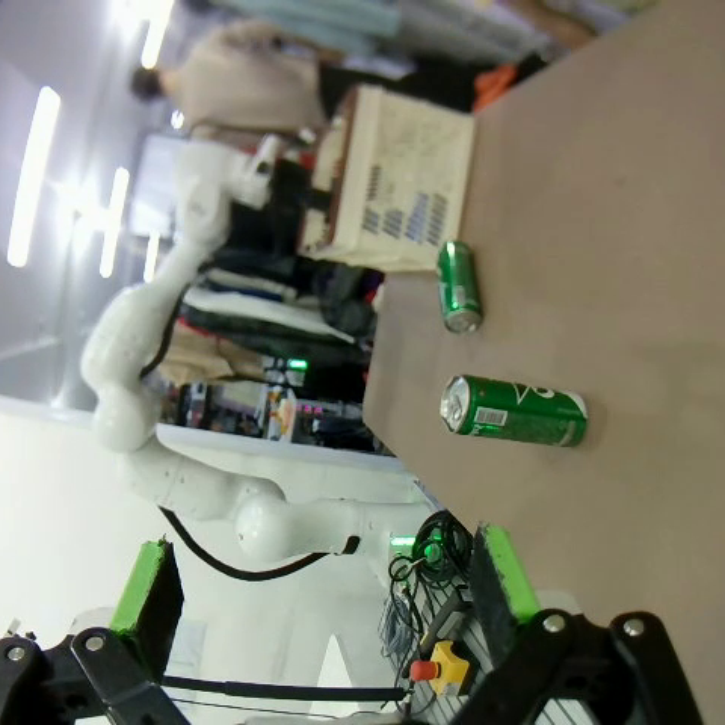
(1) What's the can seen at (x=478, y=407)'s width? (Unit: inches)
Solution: 1.8 inches
